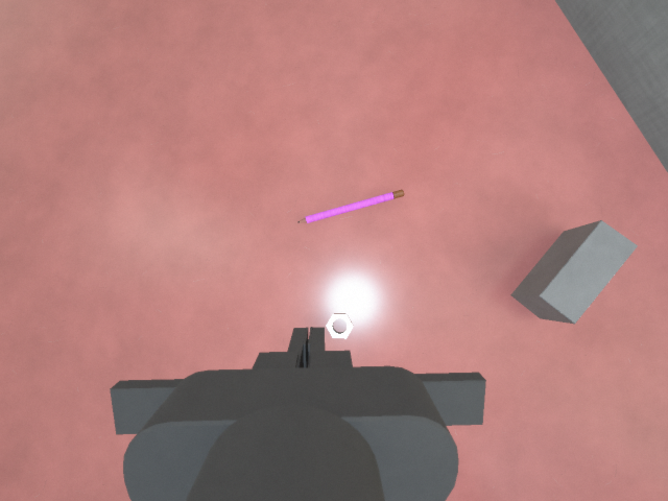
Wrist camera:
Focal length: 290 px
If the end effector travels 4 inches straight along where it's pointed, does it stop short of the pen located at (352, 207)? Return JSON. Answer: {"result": true}
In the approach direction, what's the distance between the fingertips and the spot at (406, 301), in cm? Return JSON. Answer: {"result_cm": 16.8}
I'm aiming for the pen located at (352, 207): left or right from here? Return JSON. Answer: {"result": "right"}
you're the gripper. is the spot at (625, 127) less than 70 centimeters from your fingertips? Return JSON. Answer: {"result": true}
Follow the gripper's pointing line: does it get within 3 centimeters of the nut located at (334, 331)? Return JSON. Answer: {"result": false}
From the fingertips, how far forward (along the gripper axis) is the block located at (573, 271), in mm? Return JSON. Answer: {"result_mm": 112}
